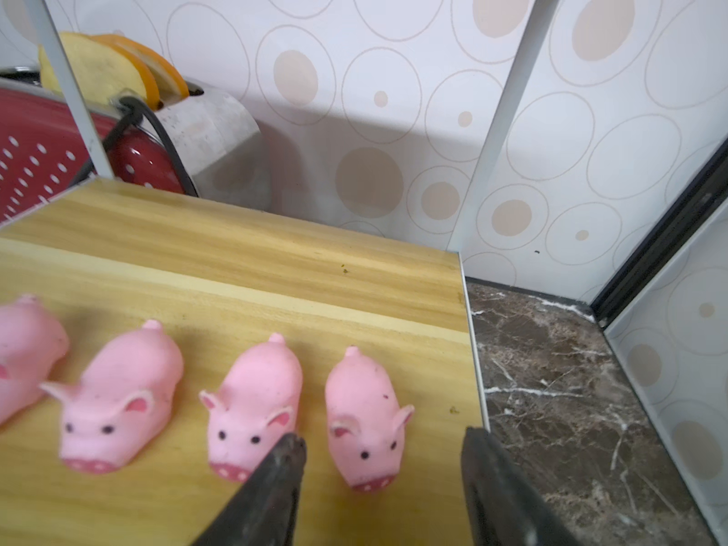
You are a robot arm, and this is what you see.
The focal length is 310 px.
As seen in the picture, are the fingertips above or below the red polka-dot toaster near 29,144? The fingertips appear below the red polka-dot toaster near 29,144 in the picture.
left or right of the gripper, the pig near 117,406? That's left.
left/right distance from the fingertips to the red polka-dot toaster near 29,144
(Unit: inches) About 11.5 in left, I think.
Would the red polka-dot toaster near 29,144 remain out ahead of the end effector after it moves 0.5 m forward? Nope
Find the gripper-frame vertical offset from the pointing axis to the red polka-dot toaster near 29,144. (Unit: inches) It's 2.5 in up.
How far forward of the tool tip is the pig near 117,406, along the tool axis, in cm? The pig near 117,406 is 0.9 cm ahead.
